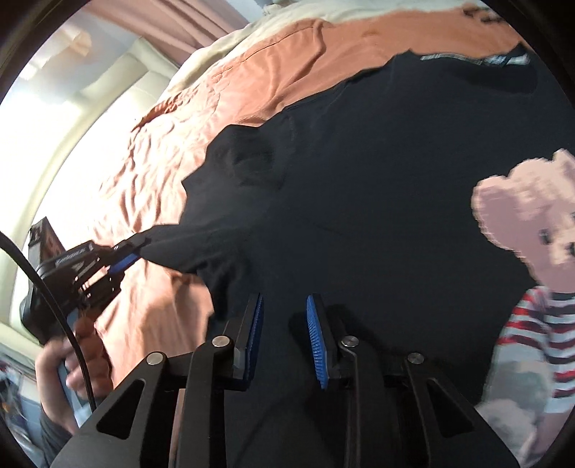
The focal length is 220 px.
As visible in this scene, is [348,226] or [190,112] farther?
[190,112]

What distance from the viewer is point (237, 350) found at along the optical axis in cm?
7.7

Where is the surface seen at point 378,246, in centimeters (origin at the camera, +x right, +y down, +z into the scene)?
(5.6, 0.1, 12.9)

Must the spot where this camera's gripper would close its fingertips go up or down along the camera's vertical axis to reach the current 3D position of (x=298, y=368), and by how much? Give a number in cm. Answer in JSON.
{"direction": "down", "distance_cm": 3.9}

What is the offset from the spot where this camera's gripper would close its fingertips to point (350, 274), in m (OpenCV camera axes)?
(0.038, -0.019, 0.004)

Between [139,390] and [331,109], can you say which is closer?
[139,390]

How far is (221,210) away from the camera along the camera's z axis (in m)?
0.214

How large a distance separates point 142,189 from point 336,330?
450 millimetres

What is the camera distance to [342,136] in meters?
0.161

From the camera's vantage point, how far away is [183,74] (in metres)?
0.533

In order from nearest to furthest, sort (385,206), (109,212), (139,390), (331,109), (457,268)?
1. (139,390)
2. (457,268)
3. (385,206)
4. (331,109)
5. (109,212)

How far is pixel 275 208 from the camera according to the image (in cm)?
17.9

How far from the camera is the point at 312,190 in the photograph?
0.166m

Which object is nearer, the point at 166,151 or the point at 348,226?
the point at 348,226

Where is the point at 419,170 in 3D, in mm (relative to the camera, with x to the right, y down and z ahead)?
(87, -48, 122)

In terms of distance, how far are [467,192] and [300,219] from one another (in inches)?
4.69

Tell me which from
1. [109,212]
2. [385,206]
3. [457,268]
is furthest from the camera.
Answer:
[109,212]

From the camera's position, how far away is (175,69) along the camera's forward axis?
0.935m

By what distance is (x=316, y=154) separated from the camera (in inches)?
6.83

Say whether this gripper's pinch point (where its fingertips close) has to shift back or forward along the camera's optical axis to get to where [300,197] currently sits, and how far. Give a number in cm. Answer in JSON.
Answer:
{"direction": "forward", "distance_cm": 4.2}

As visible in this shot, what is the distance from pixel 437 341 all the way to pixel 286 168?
0.565ft

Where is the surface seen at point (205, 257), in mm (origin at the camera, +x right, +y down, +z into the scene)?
(-72, 11, 192)

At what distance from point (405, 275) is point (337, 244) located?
0.048 m

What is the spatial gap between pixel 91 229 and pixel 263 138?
472 millimetres

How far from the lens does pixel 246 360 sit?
75 mm

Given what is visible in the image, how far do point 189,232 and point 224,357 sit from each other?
0.166 m

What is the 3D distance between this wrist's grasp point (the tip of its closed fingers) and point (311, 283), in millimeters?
24
